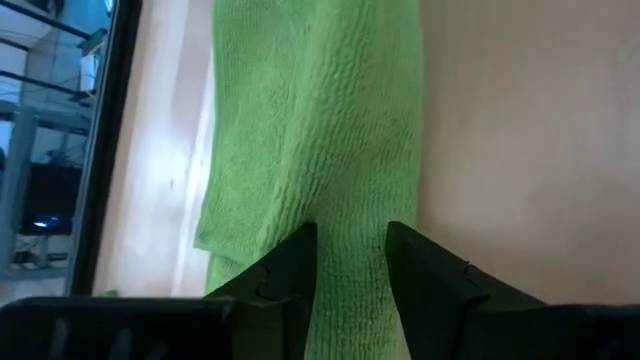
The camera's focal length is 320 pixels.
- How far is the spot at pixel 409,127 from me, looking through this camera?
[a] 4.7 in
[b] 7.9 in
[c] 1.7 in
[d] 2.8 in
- a
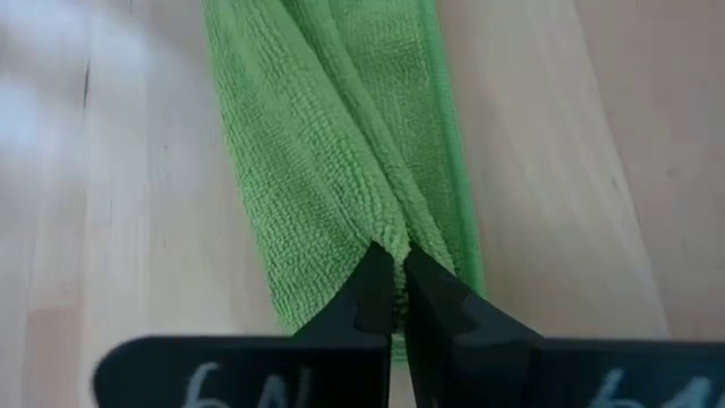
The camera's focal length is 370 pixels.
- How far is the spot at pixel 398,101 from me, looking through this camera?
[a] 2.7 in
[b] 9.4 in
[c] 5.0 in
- c
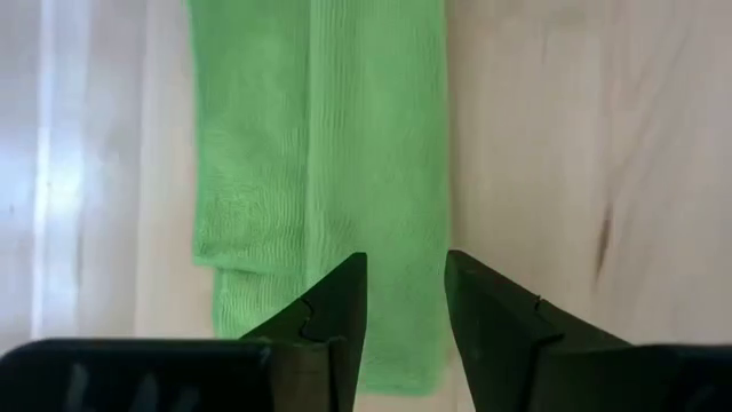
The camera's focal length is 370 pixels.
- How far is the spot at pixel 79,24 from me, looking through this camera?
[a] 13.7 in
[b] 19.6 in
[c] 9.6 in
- c
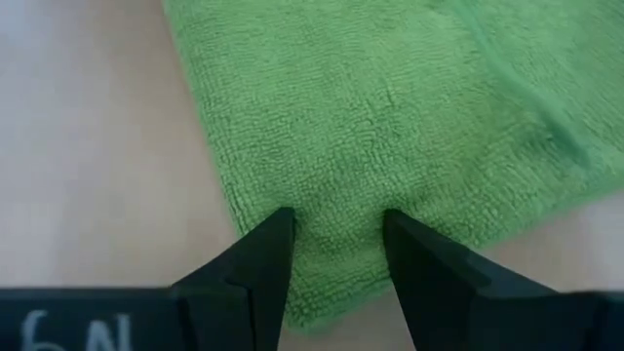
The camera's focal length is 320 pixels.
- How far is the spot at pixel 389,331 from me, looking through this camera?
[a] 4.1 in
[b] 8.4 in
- a
